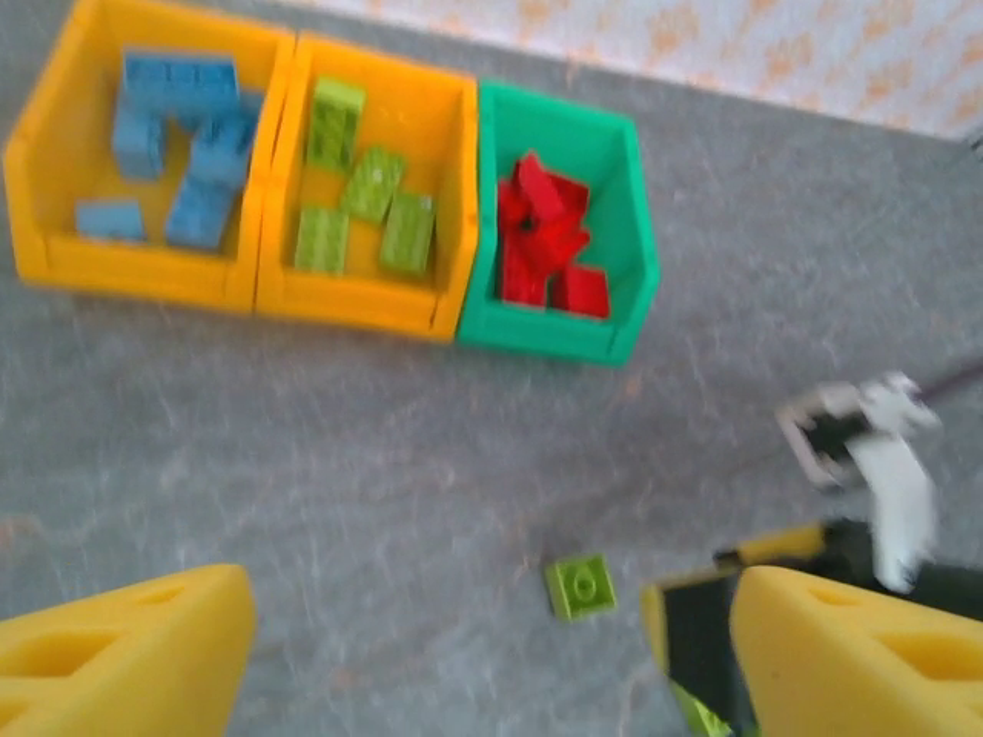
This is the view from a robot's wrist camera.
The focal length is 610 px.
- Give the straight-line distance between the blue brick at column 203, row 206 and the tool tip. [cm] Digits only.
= 35.8
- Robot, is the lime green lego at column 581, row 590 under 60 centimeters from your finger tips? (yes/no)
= yes
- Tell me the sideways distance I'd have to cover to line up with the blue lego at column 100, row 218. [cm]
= 22.4 left
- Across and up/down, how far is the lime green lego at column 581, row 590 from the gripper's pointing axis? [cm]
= 5.3 right / 20.0 down
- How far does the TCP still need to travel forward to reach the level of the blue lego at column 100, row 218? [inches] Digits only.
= 10.7
